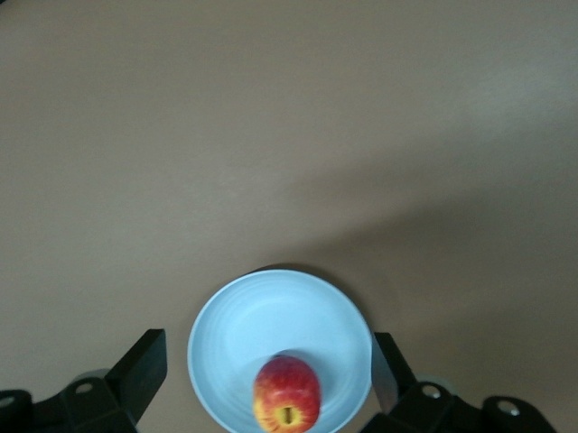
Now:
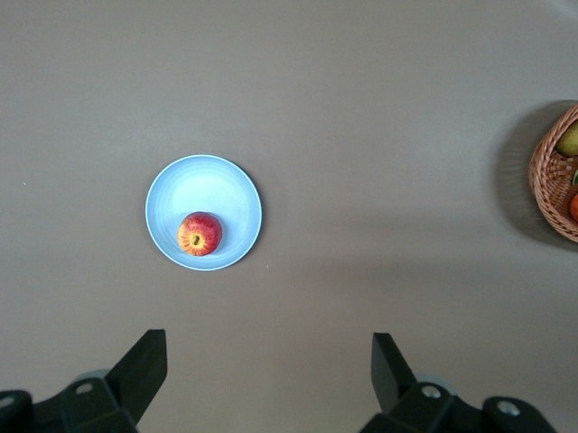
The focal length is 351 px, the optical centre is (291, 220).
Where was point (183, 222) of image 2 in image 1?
[258, 393]
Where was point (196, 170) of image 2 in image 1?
[244, 296]
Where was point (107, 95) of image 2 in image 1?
[84, 235]
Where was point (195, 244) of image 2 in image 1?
[288, 422]
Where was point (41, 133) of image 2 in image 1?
[17, 321]
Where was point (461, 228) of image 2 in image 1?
out of view
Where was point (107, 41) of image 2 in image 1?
[57, 163]
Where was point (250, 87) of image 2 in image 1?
[277, 144]
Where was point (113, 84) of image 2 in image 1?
[86, 217]
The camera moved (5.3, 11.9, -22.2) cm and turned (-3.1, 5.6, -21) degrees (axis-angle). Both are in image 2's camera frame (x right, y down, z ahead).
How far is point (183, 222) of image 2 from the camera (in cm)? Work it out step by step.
Same point in image 1: (258, 393)
Lens distortion: small
Without the rotation = (258, 393) rotated by (3.1, -5.6, 21) degrees = (168, 345)
Parallax in y = 345 - 222 = 123 px
Pixels from centre = 345 - 220 = 125 px
Depth = (focal length · move down - pixels from centre · move ahead) / parallax = (351 · 11.9 - 125 · (-22.2)) / 123 = (4176.9 - (-2775)) / 123 = 6951.9 / 123 = 56.5 cm
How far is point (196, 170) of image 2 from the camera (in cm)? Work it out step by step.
Same point in image 1: (244, 296)
Lens distortion: small
Without the rotation = (244, 296) rotated by (3.1, -5.6, 21) degrees = (189, 250)
Parallax in y = 250 - 170 = 80 px
Pixels from centre = 250 - 220 = 30 px
Depth = (focal length · move down - pixels from centre · move ahead) / parallax = (351 · 11.9 - 30 · (-22.2)) / 80 = (4176.9 - (-666)) / 80 = 4842.9 / 80 = 60.5 cm
